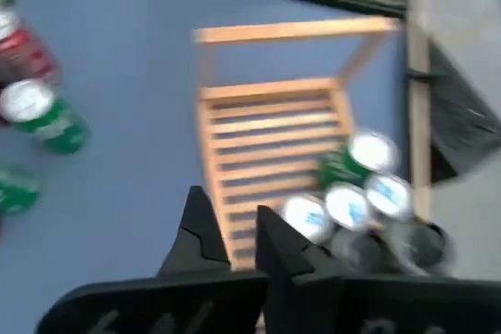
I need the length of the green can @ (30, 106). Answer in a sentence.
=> Along its longest axis, the green can @ (30, 106) measures 125 mm.
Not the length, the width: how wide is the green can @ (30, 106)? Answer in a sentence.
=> The estimated width of the green can @ (30, 106) is 57 mm.
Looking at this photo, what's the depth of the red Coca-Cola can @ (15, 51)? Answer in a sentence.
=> The distance from the camera to the red Coca-Cola can @ (15, 51) is 392 mm.
